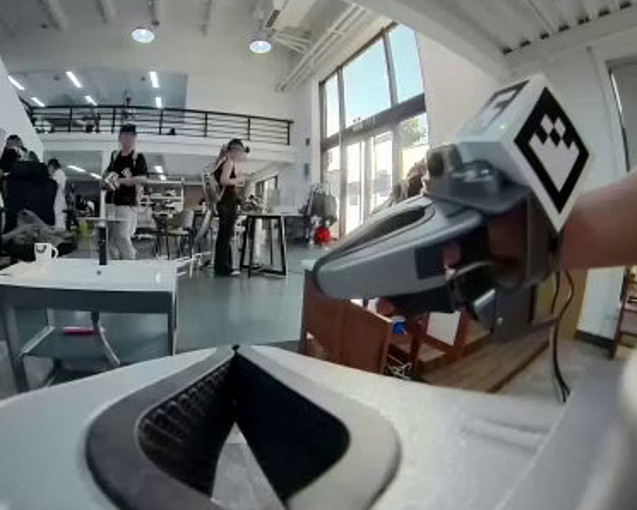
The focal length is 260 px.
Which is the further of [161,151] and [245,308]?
[161,151]

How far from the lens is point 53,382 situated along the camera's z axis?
80.7cm

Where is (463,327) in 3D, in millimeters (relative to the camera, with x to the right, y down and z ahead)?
(743, 372, 1325)

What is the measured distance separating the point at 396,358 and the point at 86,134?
25.381 feet

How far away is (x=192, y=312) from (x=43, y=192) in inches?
67.24

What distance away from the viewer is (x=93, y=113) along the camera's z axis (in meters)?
4.48

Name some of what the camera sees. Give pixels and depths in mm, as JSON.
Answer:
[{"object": "table", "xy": [88, 283], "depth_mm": 652}]

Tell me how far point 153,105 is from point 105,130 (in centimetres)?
154.0

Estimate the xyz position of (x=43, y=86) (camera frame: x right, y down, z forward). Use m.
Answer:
(-6.947, -4.435, 3.383)

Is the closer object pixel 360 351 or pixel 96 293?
pixel 96 293

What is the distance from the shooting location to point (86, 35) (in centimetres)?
332.0

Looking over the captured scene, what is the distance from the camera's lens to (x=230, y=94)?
607.3 cm

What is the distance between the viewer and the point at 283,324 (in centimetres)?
188.7

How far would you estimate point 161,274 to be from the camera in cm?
90.3

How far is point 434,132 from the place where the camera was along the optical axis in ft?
11.54

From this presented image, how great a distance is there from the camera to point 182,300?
6.531ft

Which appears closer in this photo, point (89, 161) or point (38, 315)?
point (38, 315)

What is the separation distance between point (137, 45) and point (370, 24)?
5676 millimetres
